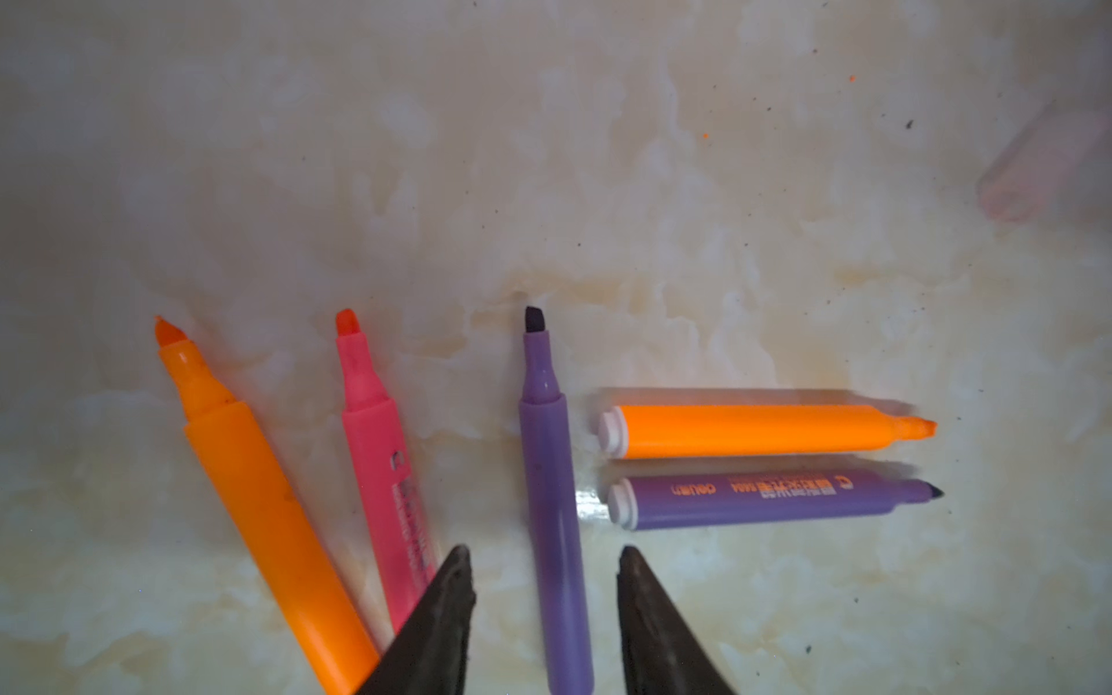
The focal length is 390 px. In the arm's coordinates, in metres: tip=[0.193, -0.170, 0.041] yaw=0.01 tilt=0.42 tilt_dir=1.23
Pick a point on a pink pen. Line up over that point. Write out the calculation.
Pink pen: pixel (372, 425)
Where the gripper would land: (523, 514)
Gap right in the picture ≈ -0.043 m
Gap up in the picture ≈ 0.029 m
Picture right, in the arm's axes = (cos(yaw), sin(yaw)) = (cos(0.01), sin(0.01)) = (1.000, 0.010)
Picture up, in the arm's axes = (-sin(yaw), cos(yaw)) = (-0.010, 1.000)
Move = gap right × picture right + gap up × picture up = -0.043 × (1.000, 0.010) + 0.029 × (-0.010, 1.000) = (-0.043, 0.029) m
Goal = tip + move = (0.193, -0.170) + (-0.043, 0.029) = (0.150, -0.141) m
Length of the move = √((-0.043)² + 0.029²) = 0.052 m
Lined up before the move (within 0.02 m)? 0.052 ≥ 0.02, so no
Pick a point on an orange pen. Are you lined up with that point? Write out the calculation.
Orange pen: pixel (222, 430)
Where the gripper would land: (523, 514)
Gap right in the picture ≈ -0.081 m
Gap up in the picture ≈ 0.030 m
Picture right, in the arm's axes = (cos(yaw), sin(yaw)) = (cos(0.01), sin(0.01)) = (1.000, 0.010)
Picture up, in the arm's axes = (-sin(yaw), cos(yaw)) = (-0.010, 1.000)
Move = gap right × picture right + gap up × picture up = -0.081 × (1.000, 0.010) + 0.030 × (-0.010, 1.000) = (-0.081, 0.029) m
Goal = tip + move = (0.193, -0.170) + (-0.081, 0.029) = (0.112, -0.141) m
Length of the move = √((-0.081)² + 0.029²) = 0.086 m
Lined up (within 0.02 m)? 0.086 ≥ 0.02, so no
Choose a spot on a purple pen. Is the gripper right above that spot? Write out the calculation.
Purple pen: pixel (546, 440)
Where the gripper would land: (523, 514)
Gap right in the picture ≈ 0.006 m
Gap up in the picture ≈ 0.024 m
Picture right, in the arm's axes = (cos(yaw), sin(yaw)) = (cos(0.01), sin(0.01)) = (1.000, 0.010)
Picture up, in the arm's axes = (-sin(yaw), cos(yaw)) = (-0.010, 1.000)
Move = gap right × picture right + gap up × picture up = 0.006 × (1.000, 0.010) + 0.024 × (-0.010, 1.000) = (0.006, 0.024) m
Goal = tip + move = (0.193, -0.170) + (0.006, 0.024) = (0.199, -0.146) m
Length of the move = √(0.006² + 0.024²) = 0.025 m
Lined up (within 0.02 m)? 0.025 ≥ 0.02, so no
